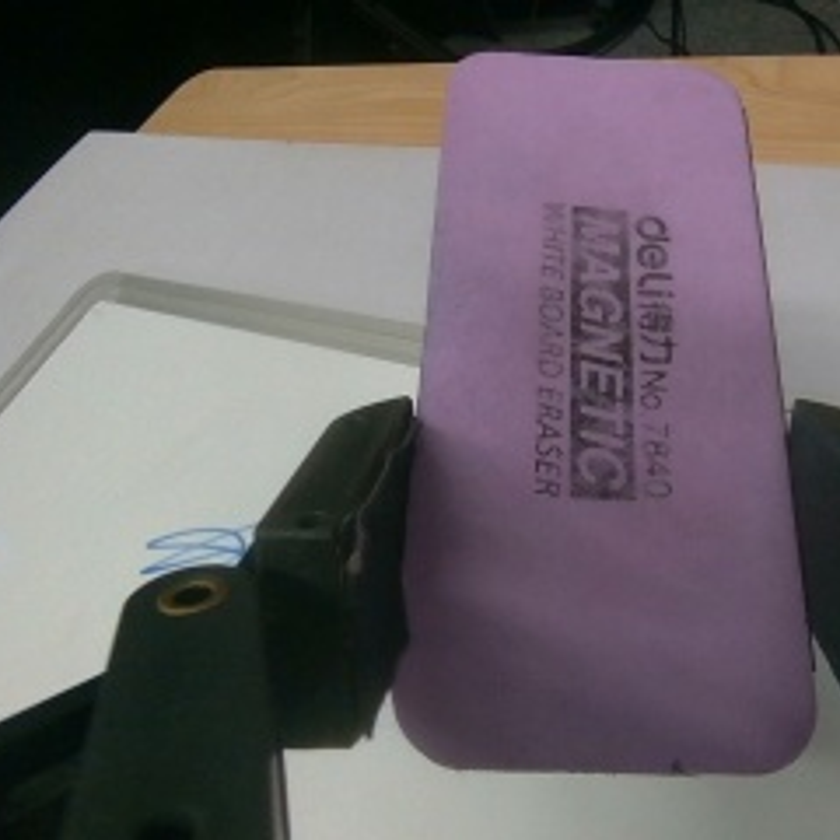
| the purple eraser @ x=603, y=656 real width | 4.5 cm |
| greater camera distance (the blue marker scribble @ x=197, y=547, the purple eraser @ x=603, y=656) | the blue marker scribble |
